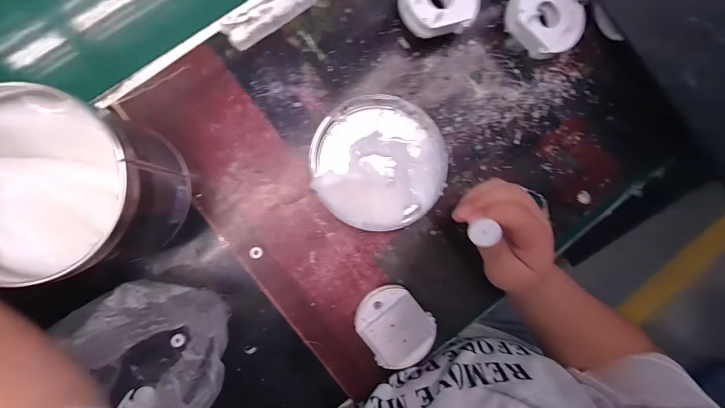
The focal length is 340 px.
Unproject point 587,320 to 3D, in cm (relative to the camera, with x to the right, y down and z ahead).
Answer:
(20.1, 10.5, 30.2)

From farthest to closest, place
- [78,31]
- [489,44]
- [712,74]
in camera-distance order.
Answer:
[78,31] → [712,74] → [489,44]

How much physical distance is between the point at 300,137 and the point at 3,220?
0.746ft

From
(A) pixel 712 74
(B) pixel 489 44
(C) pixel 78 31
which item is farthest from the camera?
(C) pixel 78 31

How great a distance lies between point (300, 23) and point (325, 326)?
0.974ft

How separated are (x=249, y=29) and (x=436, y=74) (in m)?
0.190

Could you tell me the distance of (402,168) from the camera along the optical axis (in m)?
0.336

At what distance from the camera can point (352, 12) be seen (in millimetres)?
335

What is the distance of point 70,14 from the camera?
530mm

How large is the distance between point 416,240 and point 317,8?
25.0cm

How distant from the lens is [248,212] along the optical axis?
0.323 metres

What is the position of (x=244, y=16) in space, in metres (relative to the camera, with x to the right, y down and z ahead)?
(-0.114, -0.182, 0.329)

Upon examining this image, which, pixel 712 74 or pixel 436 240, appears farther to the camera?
pixel 712 74

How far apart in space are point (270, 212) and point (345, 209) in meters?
0.073

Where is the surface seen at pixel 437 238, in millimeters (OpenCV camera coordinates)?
(75, 35, 342)

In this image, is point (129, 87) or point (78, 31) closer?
point (129, 87)

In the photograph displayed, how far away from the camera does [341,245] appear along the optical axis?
1.083 feet

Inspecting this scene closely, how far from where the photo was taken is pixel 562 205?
1.170 feet

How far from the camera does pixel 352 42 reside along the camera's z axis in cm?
33.6

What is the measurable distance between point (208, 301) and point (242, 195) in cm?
9.9

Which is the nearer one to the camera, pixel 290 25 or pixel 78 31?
pixel 290 25

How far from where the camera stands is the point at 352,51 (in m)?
0.336

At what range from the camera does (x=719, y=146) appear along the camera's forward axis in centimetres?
44.4
